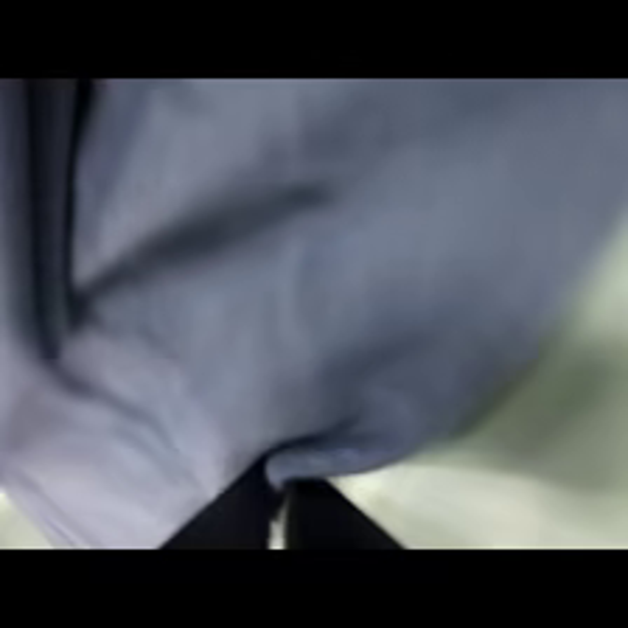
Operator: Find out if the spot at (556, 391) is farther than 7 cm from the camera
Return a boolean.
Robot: True
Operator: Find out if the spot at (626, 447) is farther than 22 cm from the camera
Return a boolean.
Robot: False
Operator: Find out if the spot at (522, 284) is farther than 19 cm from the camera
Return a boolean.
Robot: False
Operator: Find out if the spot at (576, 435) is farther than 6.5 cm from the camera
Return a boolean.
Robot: True
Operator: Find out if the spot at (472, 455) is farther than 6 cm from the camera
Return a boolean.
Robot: True
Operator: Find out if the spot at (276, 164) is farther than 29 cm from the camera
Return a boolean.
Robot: False
